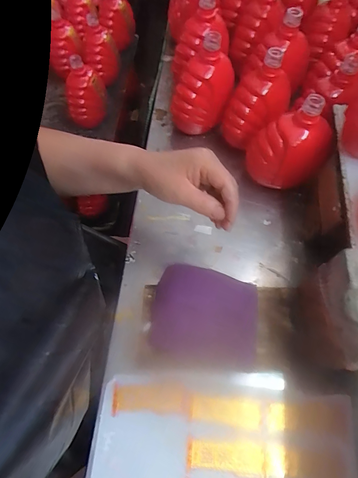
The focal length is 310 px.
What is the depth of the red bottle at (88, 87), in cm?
75.2
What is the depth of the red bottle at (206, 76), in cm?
55.8
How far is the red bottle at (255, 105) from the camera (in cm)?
54.2
